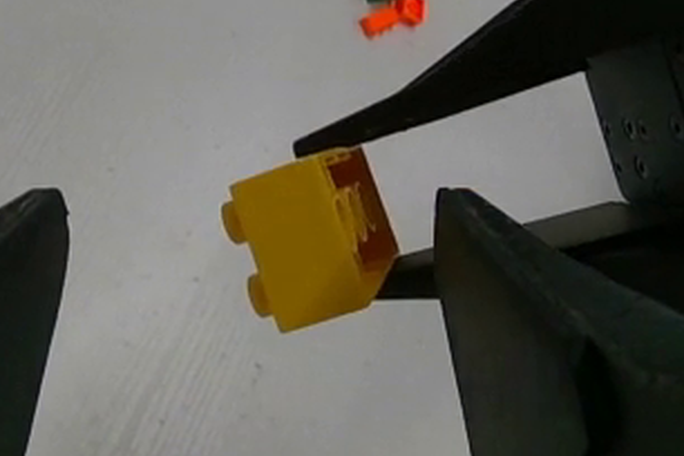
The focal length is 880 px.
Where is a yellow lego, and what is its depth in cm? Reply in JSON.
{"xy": [309, 215], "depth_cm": 17.2}
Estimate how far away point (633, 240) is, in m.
0.171
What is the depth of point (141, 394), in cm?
37.2
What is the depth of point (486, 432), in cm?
11.0
